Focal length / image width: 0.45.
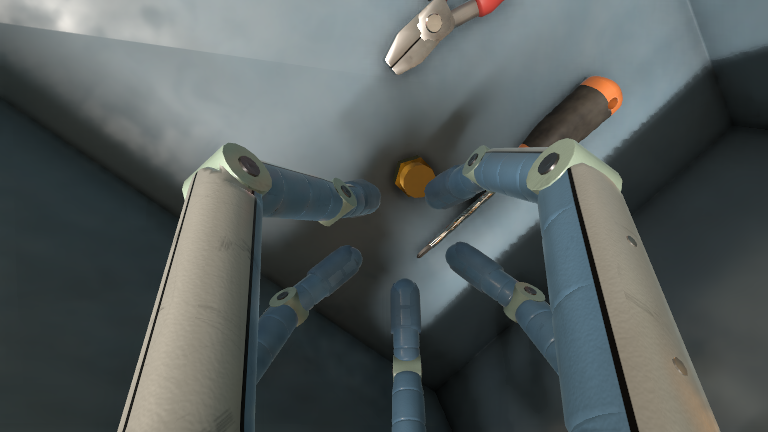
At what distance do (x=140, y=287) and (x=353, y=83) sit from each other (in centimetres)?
18.0

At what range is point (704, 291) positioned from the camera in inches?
10.90

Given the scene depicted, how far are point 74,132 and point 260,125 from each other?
0.366 feet

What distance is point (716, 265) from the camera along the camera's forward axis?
28.2 cm

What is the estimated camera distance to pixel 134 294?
17.9 centimetres

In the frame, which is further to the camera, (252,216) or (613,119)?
(613,119)

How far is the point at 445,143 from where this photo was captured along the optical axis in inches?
11.27

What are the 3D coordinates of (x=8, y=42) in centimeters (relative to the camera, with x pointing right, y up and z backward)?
(-21.2, 9.8, -20.3)

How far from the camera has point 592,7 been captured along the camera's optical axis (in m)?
0.273

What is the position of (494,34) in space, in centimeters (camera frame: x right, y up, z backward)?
(8.1, 13.3, -26.4)

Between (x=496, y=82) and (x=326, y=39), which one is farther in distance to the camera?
(x=496, y=82)

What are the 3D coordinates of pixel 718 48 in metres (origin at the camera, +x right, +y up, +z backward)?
(0.278, 0.139, -0.300)

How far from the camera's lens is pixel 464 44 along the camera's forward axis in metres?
0.261

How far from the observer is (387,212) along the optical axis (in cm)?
29.7

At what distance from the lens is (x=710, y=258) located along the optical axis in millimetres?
288

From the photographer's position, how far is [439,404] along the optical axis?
371 millimetres

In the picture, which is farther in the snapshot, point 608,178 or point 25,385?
point 25,385

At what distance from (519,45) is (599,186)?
9.67 inches

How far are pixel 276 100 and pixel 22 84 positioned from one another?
143 mm

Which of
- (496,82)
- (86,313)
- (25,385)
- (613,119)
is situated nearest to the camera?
(25,385)

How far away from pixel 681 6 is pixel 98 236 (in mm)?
439

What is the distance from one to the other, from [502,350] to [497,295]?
0.245 m

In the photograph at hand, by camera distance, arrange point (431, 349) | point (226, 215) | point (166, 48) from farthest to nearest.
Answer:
point (431, 349), point (166, 48), point (226, 215)
